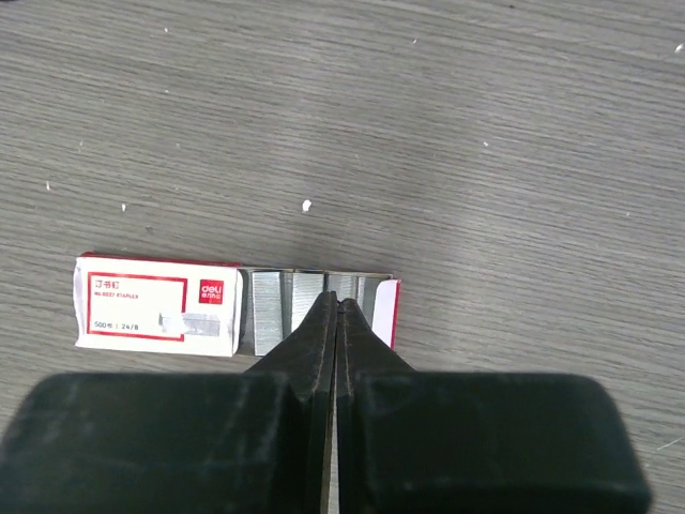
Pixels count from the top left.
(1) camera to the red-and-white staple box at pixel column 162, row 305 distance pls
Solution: 6.8 in
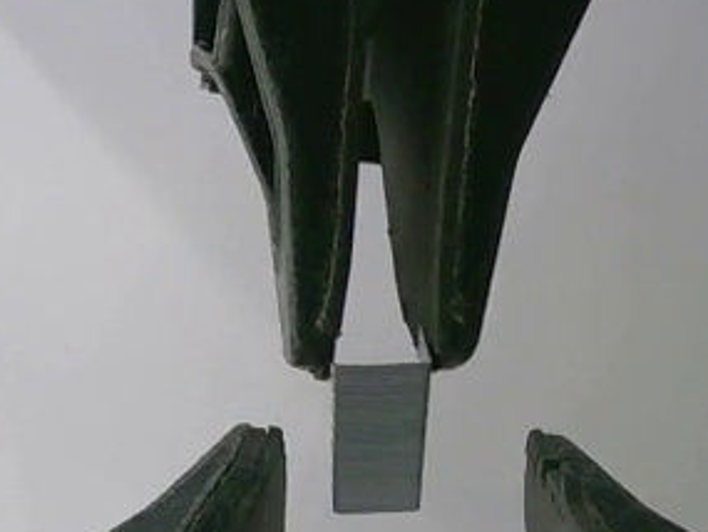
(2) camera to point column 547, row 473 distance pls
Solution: 4.8 in
